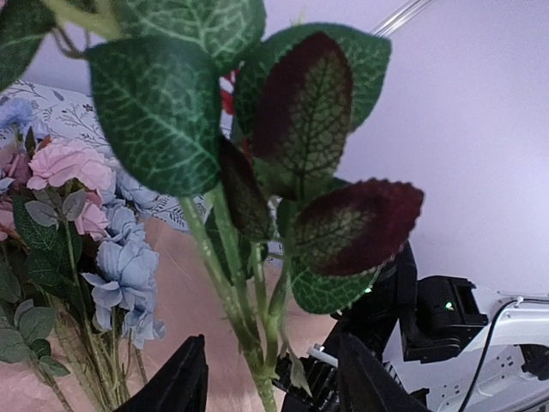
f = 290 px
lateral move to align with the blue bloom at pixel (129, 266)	0.124 m to the left
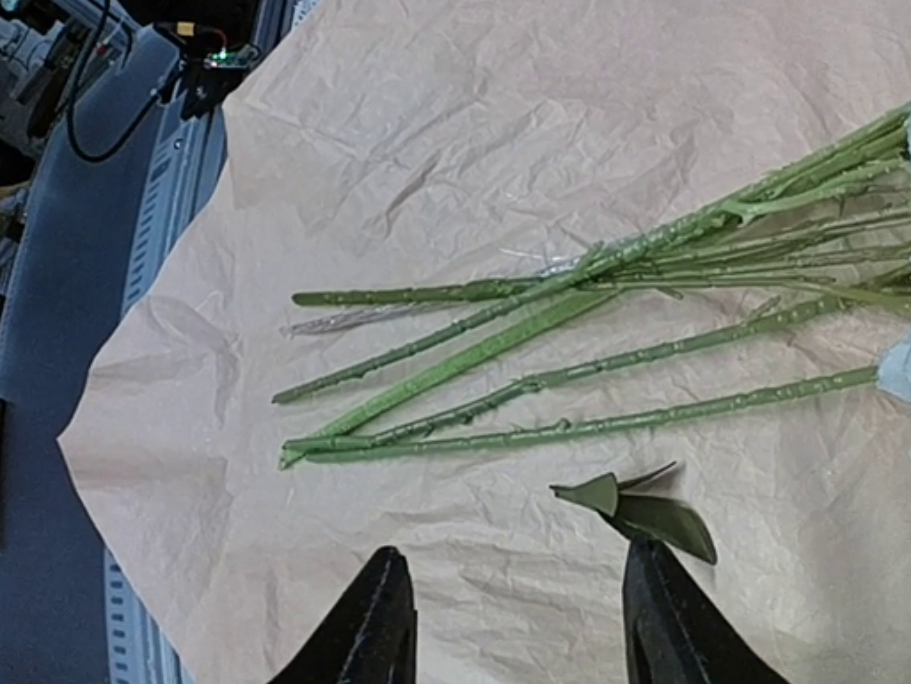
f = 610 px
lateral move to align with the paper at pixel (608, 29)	0.044 m to the right
